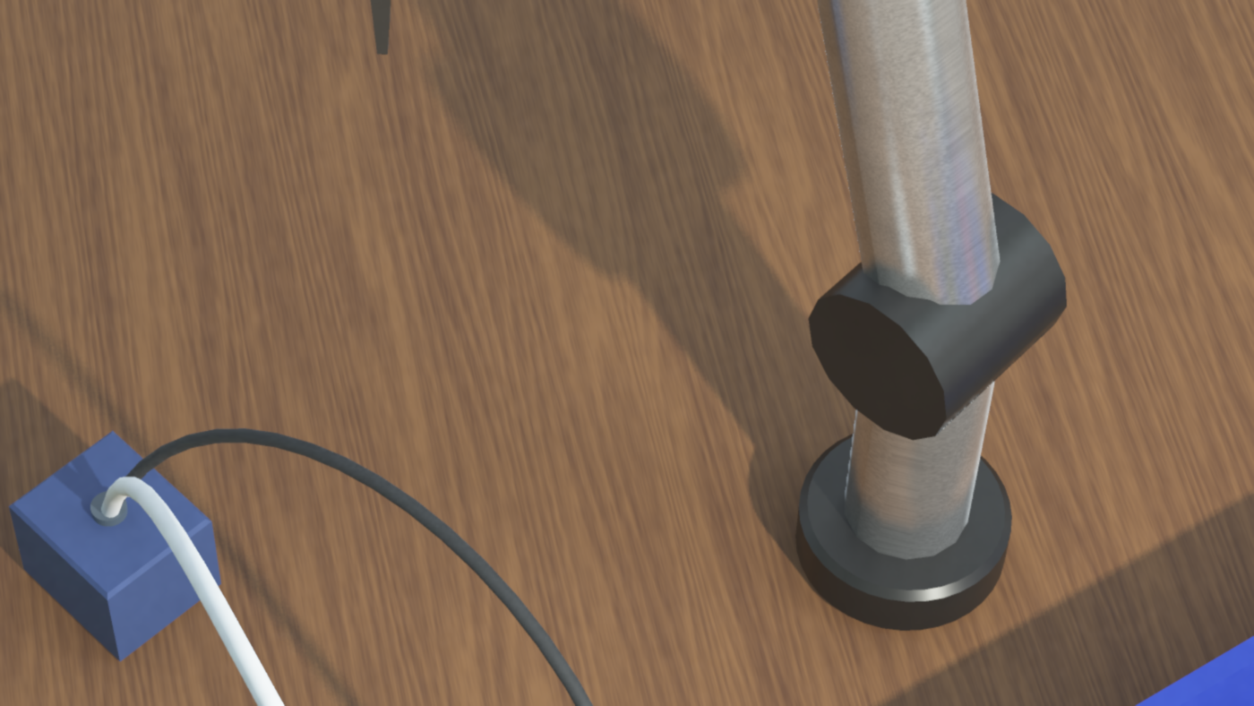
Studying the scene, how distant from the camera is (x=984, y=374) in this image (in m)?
1.425

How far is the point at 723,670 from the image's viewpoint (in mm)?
1560

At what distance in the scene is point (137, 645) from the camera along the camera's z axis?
1.556 metres

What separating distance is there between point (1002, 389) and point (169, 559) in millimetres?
450

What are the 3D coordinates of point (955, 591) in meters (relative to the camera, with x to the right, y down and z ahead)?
(0.162, 0.118, 1.553)

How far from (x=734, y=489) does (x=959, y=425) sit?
18.5 centimetres

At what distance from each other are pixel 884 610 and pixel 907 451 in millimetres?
107

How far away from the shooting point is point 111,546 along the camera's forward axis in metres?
1.524

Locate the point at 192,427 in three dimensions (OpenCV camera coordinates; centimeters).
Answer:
(-22.7, 3.9, 164.1)

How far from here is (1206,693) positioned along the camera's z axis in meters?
1.475

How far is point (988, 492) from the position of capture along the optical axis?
5.200 feet

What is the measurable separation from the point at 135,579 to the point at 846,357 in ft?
1.183

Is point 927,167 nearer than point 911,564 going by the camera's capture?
Yes

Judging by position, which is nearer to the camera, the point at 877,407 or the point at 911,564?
the point at 877,407

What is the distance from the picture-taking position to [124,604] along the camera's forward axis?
1522 millimetres

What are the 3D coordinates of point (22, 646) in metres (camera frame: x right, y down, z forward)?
(-0.299, 0.145, 1.560)

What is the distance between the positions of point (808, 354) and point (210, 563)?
0.341 metres

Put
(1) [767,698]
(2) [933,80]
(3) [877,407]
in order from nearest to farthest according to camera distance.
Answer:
(2) [933,80]
(3) [877,407]
(1) [767,698]

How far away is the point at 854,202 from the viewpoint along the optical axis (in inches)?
54.79

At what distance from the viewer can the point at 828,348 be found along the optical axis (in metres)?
1.450

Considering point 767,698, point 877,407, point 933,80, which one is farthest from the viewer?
point 767,698

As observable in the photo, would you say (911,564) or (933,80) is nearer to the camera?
(933,80)

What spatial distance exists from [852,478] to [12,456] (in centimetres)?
43.6
